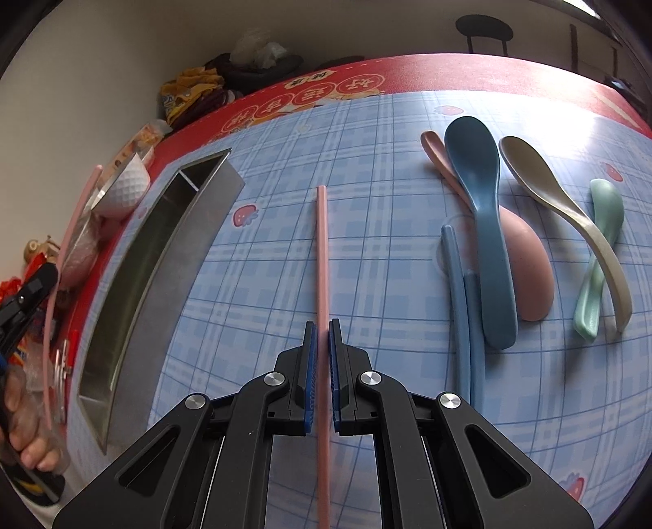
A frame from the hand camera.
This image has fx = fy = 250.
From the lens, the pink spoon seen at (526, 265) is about 89mm away.
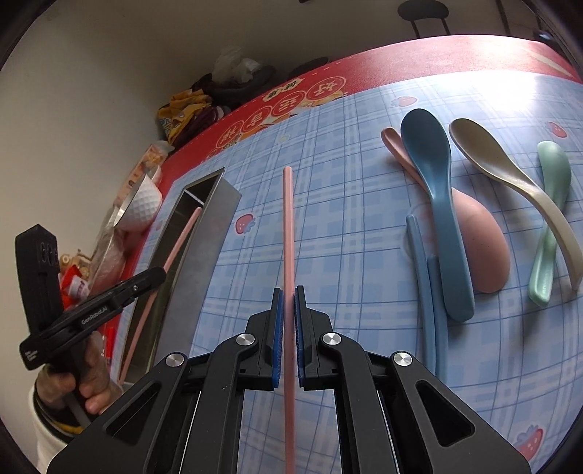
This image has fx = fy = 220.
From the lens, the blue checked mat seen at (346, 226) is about 159mm away.
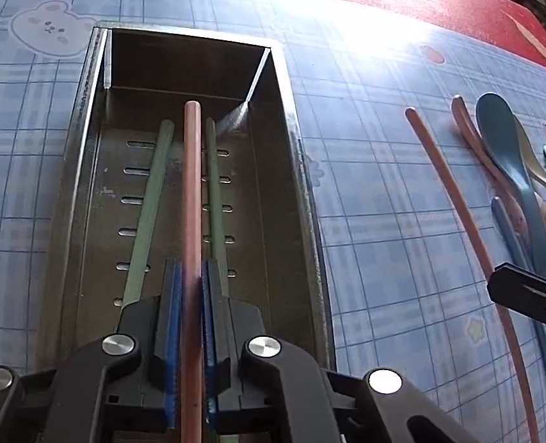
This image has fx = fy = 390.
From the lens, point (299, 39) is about 267mm away.
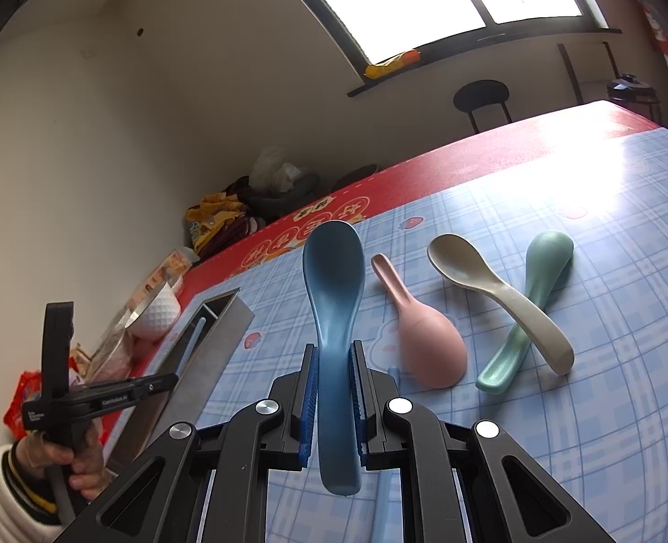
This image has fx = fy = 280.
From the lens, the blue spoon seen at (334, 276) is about 151mm away.
